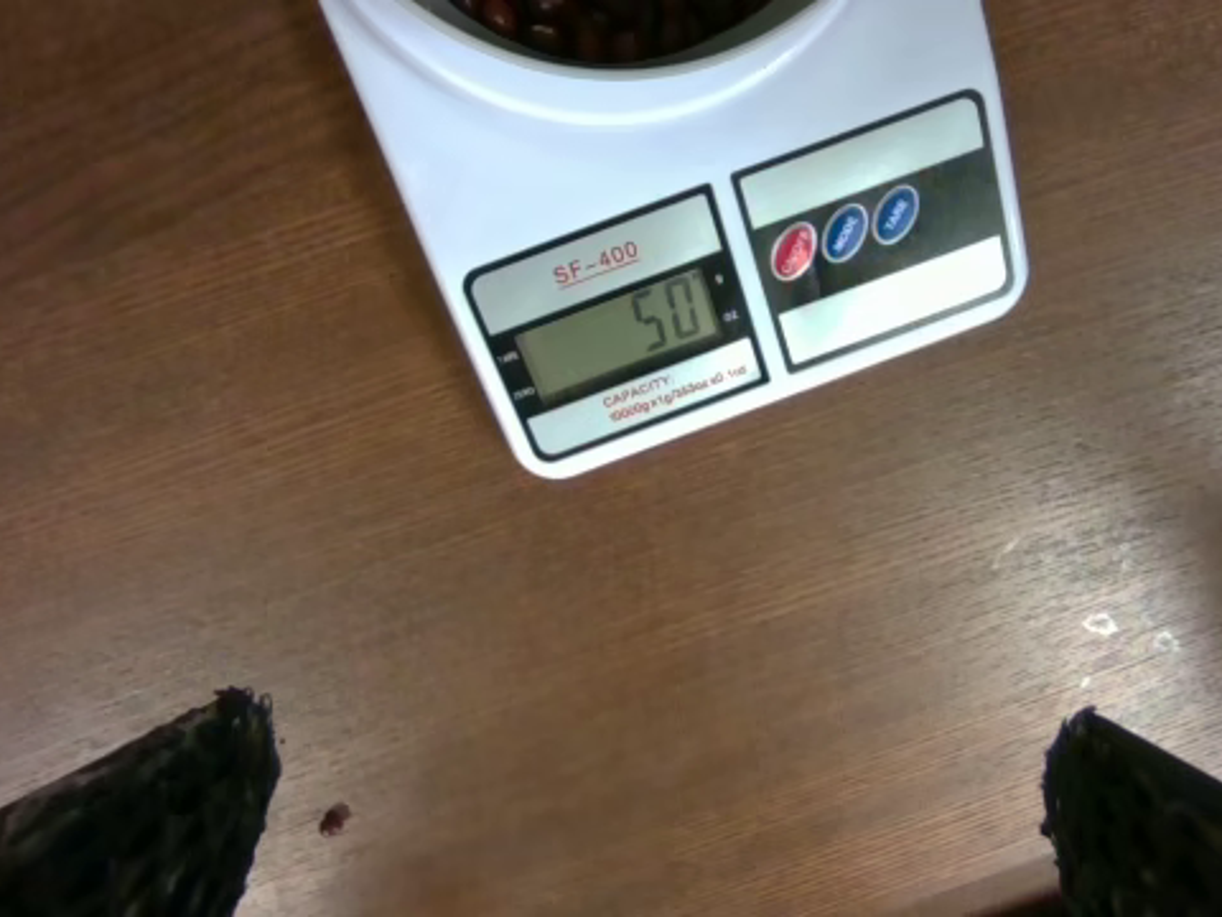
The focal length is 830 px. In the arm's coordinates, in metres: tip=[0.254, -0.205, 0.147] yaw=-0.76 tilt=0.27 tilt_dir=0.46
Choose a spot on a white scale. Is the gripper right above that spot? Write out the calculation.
White scale: at (716, 225)
Spot straight below the gripper: (626, 465)
Offset right in the image ≈ 0.023 m
Offset up in the image ≈ 0.069 m
Image right, in the arm's axes = (cos(yaw), sin(yaw)) = (cos(-0.76), sin(-0.76)) = (0.725, -0.689)
Image up, in the arm's axes = (-sin(yaw), cos(yaw)) = (0.689, 0.725)
Move = offset right × image right + offset up × image up = 0.023 × (0.725, -0.689) + 0.069 × (0.689, 0.725) = (0.064, 0.034) m
Goal = tip + move = (0.254, -0.205) + (0.064, 0.034) = (0.318, -0.171) m
Length of the move = √(0.064² + 0.034²) = 0.072 m
Lined up (within 0.02 m)? 0.072 ≥ 0.02, so no
